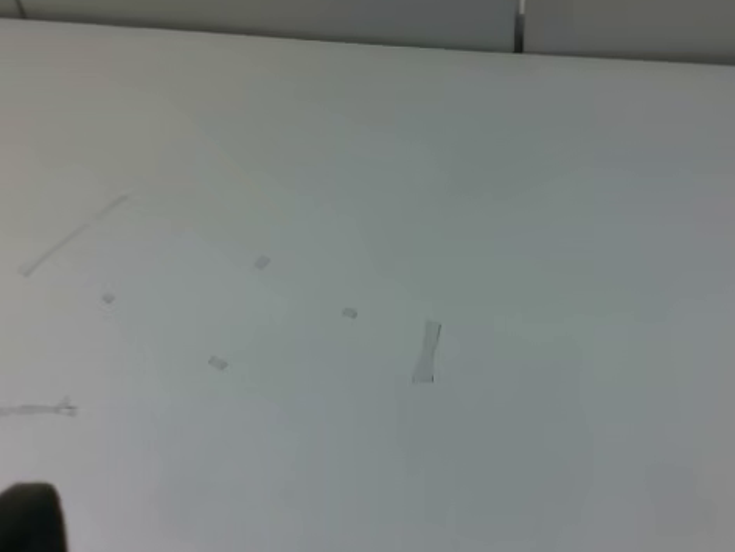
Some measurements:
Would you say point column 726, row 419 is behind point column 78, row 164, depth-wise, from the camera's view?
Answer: No.
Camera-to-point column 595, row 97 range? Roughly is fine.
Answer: The camera is 64 cm from point column 595, row 97.
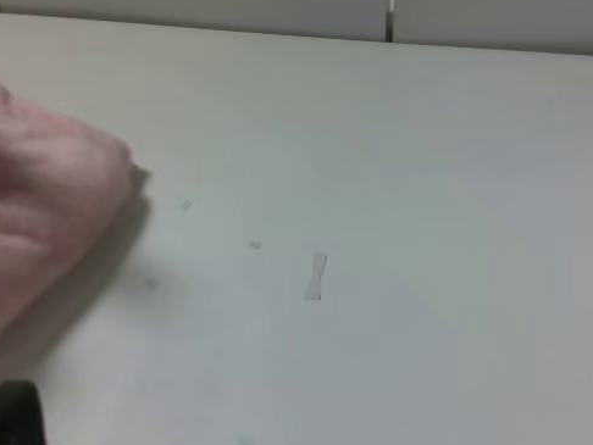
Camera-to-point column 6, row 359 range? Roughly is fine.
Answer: The camera is 46 cm from point column 6, row 359.
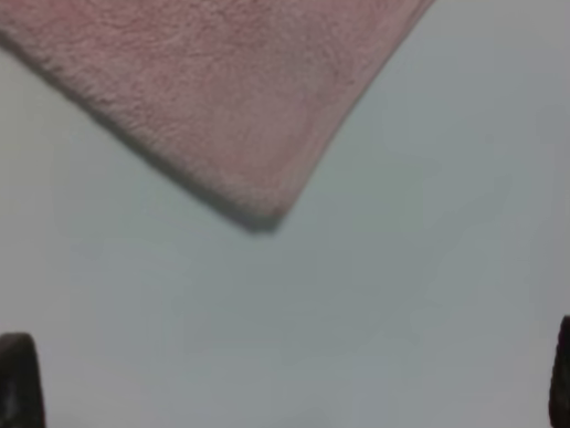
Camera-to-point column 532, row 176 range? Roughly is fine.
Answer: The camera is 32 cm from point column 532, row 176.
